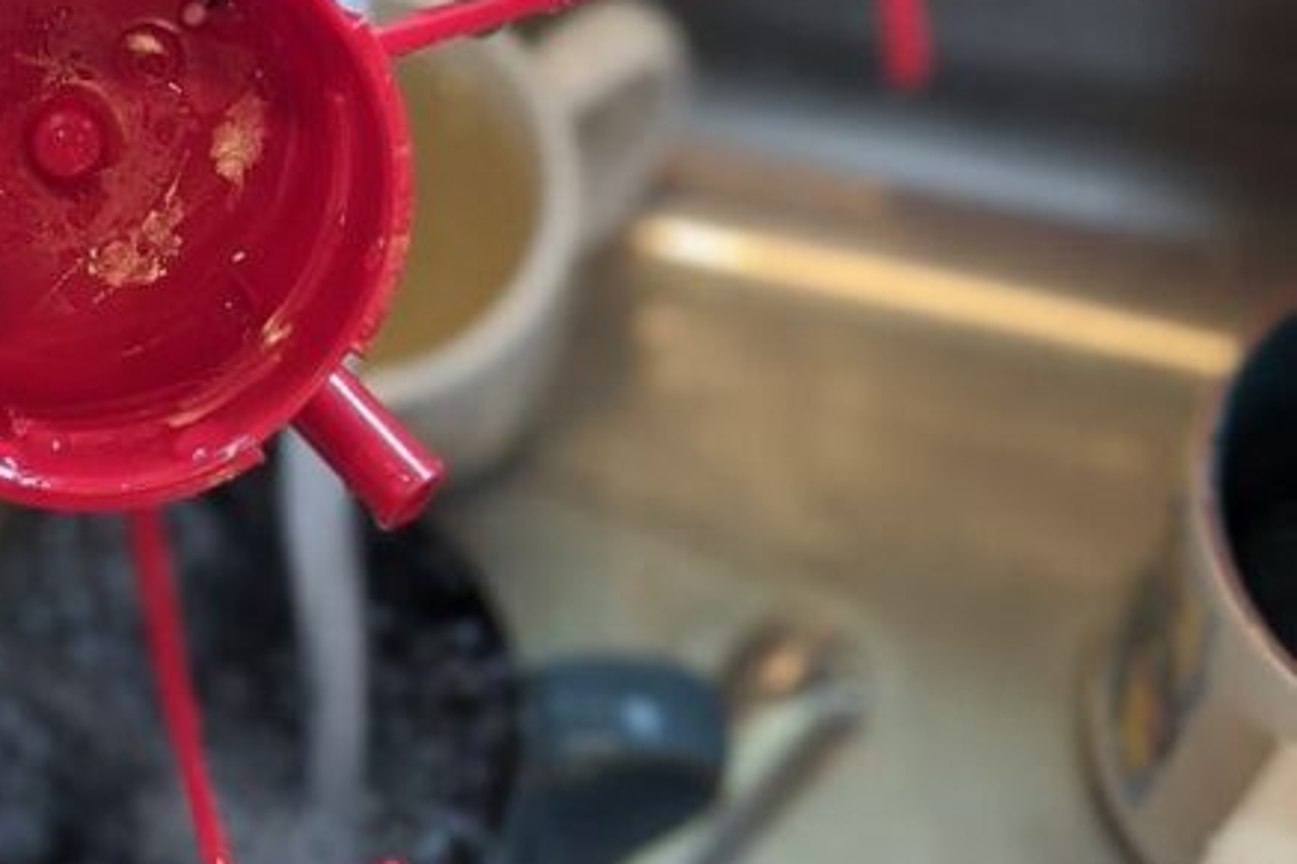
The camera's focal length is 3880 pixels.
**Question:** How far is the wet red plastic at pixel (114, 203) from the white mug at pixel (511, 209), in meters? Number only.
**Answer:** 0.15

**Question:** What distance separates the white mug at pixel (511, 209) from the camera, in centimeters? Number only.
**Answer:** 49

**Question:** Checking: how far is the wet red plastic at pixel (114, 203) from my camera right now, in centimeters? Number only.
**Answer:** 35

